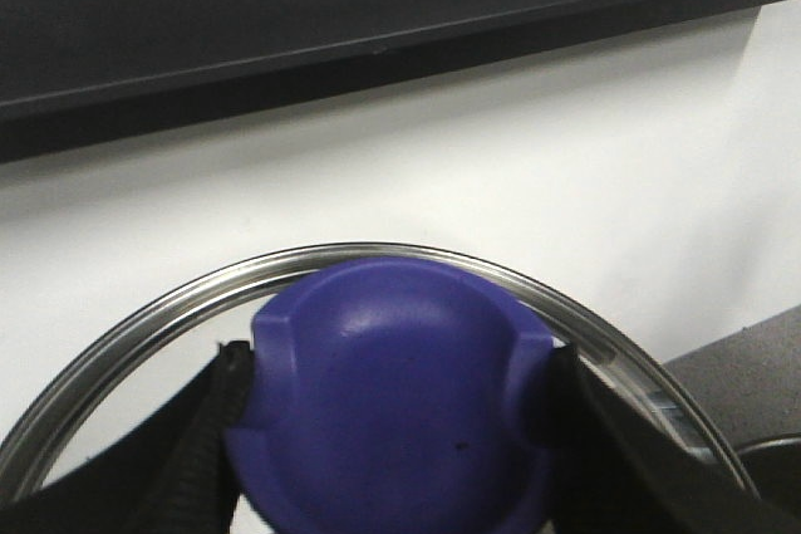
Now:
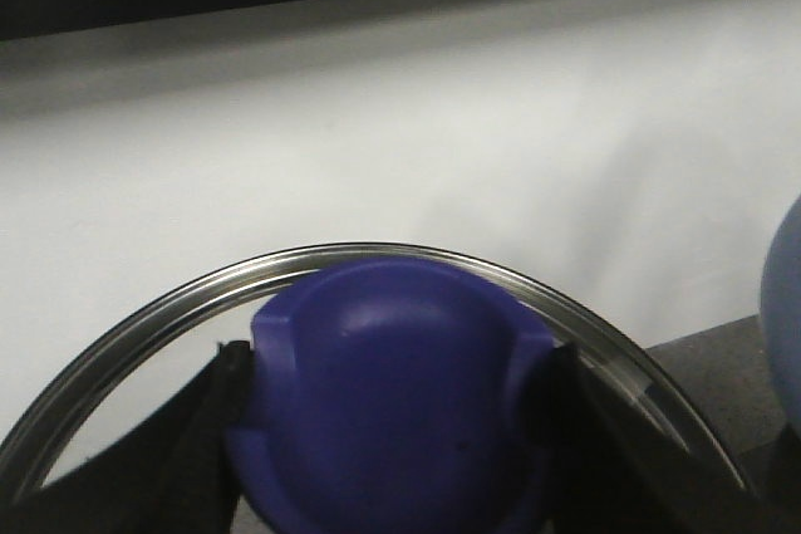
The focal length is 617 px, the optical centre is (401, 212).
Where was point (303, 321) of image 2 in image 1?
moved
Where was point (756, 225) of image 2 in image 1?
[661, 277]
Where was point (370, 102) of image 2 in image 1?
[281, 196]
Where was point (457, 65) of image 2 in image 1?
[363, 156]
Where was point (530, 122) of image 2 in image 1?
[438, 202]
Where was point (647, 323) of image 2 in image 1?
hidden
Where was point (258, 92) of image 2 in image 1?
[166, 196]
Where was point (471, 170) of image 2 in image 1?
hidden
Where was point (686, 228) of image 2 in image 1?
[596, 285]
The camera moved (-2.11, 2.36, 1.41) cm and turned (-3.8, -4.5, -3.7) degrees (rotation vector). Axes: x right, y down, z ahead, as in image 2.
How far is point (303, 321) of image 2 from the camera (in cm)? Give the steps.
Match in image 1: it moved, so can't triangulate
Depth ~ 11.6 cm
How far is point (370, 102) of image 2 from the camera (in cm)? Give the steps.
Match in image 1: (281, 196)
Lens distortion: small
Without the rotation = (281, 196) rotated by (3.8, 4.5, 3.7) degrees = (333, 149)
Shift in y = 149 - 102 = 47 px
Pixels from centre = 149 - 212 = -63 px
Depth = (focal length * move down - pixels from centre * move ahead) / shift = (617 * 2.36 - (-63) * 1.41) / 47 = (1456.12 - (-88.83)) / 47 = 1544.95 / 47 = 32.9 cm
